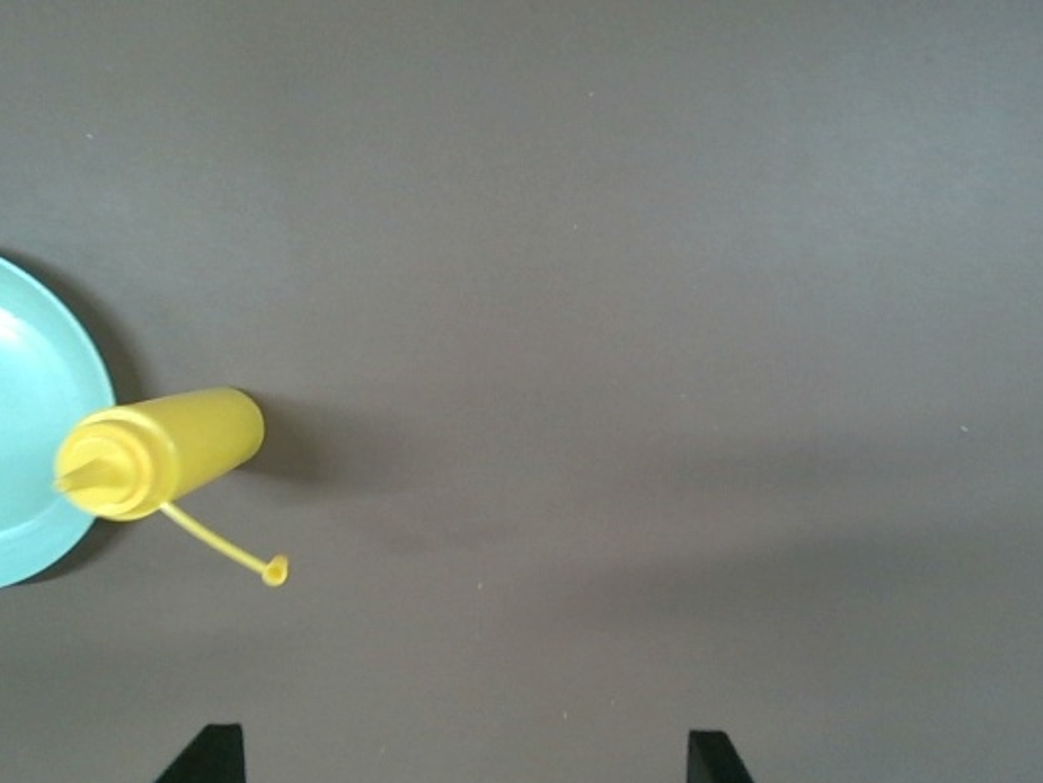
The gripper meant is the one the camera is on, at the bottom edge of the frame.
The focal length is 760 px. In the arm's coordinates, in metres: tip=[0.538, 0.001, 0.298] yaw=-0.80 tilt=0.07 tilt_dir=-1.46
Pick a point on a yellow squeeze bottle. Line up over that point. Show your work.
Yellow squeeze bottle: pixel (133, 457)
Going straight down, the gripper lands at: (473, 493)
Gap right in the image ≈ -0.133 m
Gap up in the image ≈ 0.045 m
Image right, in the arm's axes = (cos(yaw), sin(yaw)) = (cos(-0.80), sin(-0.80)) = (0.697, -0.717)
Image up, in the arm's axes = (-sin(yaw), cos(yaw)) = (0.717, 0.697)
Move = gap right × image right + gap up × image up = -0.133 × (0.697, -0.717) + 0.045 × (0.717, 0.697) = (-0.060, 0.127) m
Target = tip + move = (0.538, 0.001) + (-0.060, 0.127) = (0.478, 0.128) m
Distance to move = √((-0.060)² + 0.127²) = 0.140 m
Lined up to begin with (within 0.02 m)? 0.140 ≥ 0.02, so no
